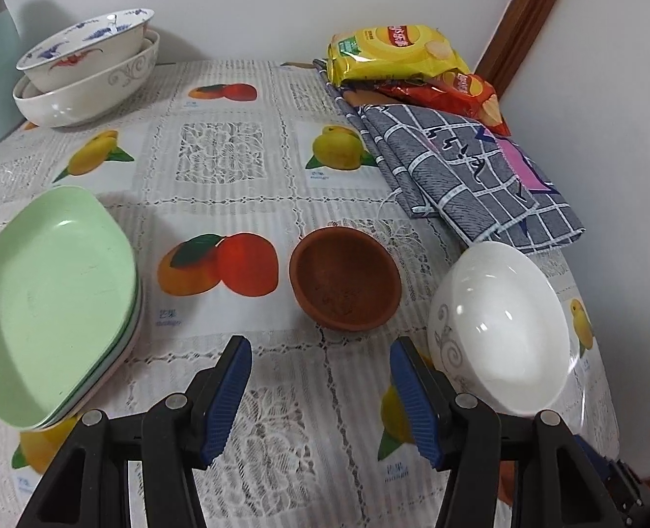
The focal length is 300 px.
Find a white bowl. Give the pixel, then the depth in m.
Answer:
[500, 329], 0.212 m

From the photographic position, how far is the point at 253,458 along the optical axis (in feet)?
0.463

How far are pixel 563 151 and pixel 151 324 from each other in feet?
2.050

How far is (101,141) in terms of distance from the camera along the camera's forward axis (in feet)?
0.716

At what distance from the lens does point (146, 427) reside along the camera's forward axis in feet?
0.196

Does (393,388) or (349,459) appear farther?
(393,388)

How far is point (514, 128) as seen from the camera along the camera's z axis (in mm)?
478

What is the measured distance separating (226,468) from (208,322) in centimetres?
9.0

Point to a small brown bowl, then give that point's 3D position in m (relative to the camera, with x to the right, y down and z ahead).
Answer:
(345, 285), at (0.014, 0.015, 0.206)

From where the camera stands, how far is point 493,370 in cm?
20.8

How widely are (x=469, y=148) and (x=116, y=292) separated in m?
0.356

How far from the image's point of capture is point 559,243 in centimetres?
29.6

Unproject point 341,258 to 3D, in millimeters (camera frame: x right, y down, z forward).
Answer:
(11, -4, 204)

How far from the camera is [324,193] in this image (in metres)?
0.256

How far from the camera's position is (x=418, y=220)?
267 millimetres

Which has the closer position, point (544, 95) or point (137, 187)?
point (137, 187)

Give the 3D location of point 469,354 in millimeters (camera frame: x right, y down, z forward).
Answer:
(76, 47, 141)

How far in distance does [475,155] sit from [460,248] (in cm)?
12.8

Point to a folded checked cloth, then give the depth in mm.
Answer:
(468,170), 289 mm

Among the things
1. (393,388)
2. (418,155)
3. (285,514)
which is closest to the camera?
(285,514)
